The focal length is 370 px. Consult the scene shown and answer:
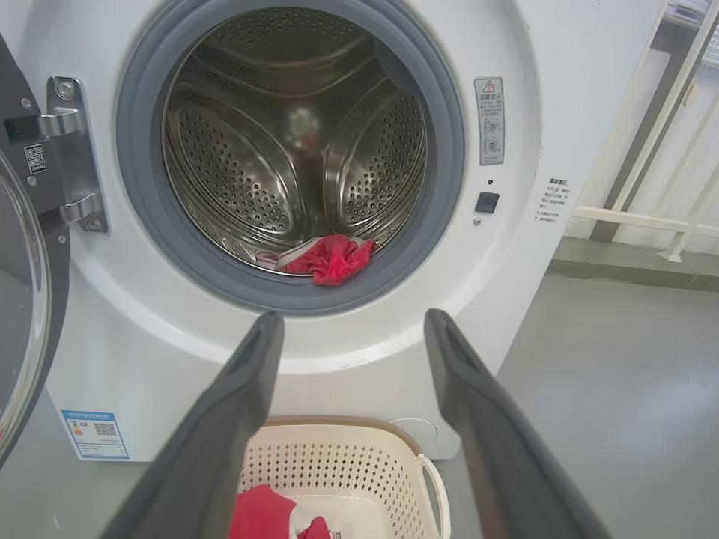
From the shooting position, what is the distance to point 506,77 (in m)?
0.34

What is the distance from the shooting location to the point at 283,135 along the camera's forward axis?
68.6cm

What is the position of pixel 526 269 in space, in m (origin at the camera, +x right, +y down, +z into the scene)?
(0.195, 0.000, 0.427)

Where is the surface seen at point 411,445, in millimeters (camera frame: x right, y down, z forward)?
(72, 242, 488)

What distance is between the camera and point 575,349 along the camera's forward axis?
1.01 m

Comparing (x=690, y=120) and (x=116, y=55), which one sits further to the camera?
(x=690, y=120)

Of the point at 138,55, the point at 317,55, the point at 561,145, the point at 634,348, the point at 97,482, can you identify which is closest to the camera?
the point at 138,55

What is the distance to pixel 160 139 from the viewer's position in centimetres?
36.0

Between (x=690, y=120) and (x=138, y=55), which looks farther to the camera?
(x=690, y=120)

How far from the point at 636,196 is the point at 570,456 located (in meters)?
1.37

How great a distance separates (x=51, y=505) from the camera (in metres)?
0.47

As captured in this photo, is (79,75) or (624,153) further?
(624,153)

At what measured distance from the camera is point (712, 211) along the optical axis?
1532 mm

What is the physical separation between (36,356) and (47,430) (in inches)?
20.48

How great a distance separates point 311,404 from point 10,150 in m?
0.41

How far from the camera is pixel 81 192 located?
1.102 feet

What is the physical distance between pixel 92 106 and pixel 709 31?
1.81 m

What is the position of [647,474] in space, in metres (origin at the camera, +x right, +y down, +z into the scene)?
(0.562, 0.399, 0.674)

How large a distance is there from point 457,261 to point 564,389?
638 mm

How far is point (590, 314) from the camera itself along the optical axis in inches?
47.13

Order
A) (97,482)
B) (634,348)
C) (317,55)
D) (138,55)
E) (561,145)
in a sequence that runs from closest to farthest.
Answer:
(138,55), (561,145), (97,482), (317,55), (634,348)

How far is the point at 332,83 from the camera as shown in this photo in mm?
647

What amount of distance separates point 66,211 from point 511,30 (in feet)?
1.38
